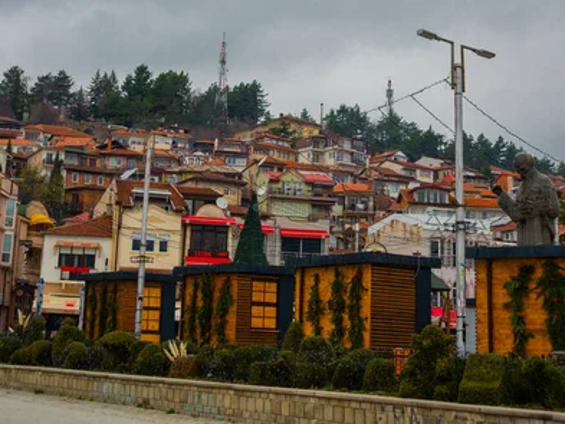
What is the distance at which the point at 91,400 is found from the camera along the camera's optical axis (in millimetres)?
18660

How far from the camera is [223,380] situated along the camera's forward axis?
17.5 meters

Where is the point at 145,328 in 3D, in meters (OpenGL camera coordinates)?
(-5.39, -4.60, -30.23)

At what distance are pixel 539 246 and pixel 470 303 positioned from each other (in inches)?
607

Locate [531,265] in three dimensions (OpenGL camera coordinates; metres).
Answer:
(5.63, -1.21, -17.95)

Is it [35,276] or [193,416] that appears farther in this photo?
[35,276]

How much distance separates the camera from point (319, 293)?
74.6 ft

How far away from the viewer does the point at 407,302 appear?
2167cm

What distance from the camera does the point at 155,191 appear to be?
191ft

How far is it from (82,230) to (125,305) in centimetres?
2745

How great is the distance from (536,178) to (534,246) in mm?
2679

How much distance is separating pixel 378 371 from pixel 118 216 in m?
43.8

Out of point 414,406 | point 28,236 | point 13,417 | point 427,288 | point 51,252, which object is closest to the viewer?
point 414,406

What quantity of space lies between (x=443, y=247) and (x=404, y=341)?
38716 mm

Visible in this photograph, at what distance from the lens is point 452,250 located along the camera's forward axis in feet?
191

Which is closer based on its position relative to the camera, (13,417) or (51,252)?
(13,417)

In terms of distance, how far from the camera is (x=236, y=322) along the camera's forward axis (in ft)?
84.1

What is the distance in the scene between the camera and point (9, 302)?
198 ft

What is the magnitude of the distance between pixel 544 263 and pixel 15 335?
17.2 meters

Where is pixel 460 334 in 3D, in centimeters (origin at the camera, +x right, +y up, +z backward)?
(413, -284, -1826)

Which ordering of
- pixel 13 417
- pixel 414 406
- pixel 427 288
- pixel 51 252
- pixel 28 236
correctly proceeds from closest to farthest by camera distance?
pixel 414 406 → pixel 13 417 → pixel 427 288 → pixel 51 252 → pixel 28 236

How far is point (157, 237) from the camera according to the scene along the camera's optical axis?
5597cm

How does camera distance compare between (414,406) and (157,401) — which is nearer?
(414,406)
